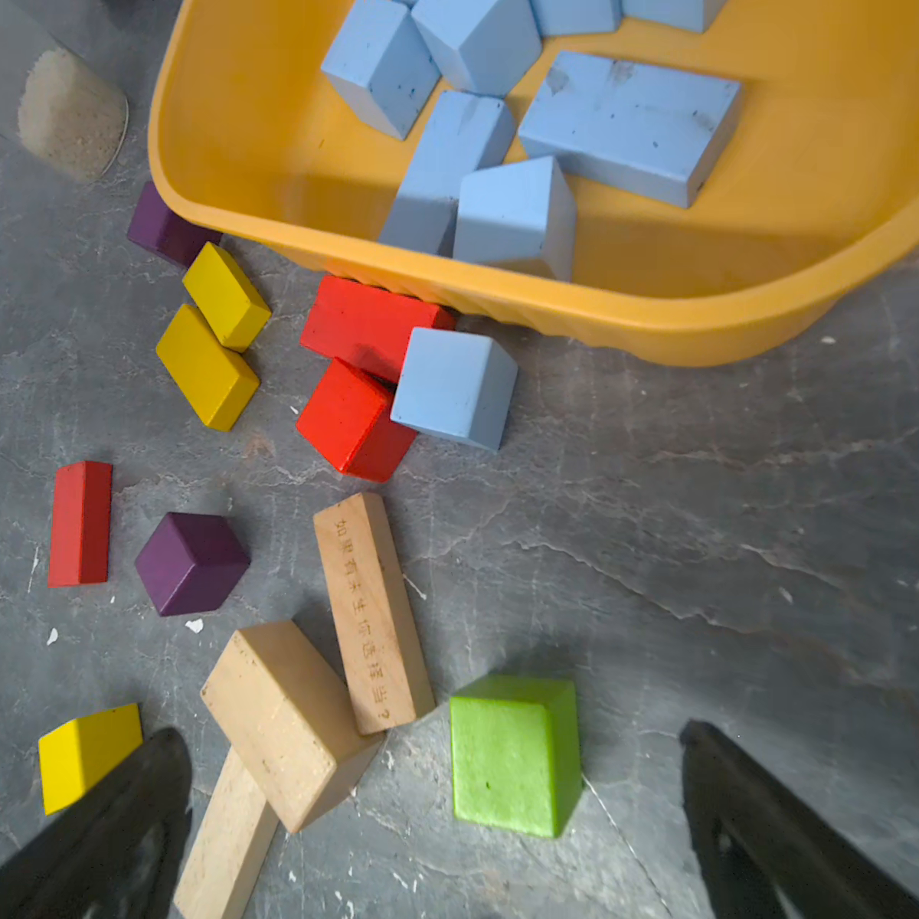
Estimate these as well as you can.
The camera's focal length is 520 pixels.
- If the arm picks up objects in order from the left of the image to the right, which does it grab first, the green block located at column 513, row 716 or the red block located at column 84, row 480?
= the red block
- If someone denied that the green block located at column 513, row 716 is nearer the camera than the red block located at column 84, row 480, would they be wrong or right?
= wrong
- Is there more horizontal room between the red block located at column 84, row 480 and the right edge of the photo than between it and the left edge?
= yes
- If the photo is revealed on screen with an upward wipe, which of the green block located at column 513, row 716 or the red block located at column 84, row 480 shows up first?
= the green block
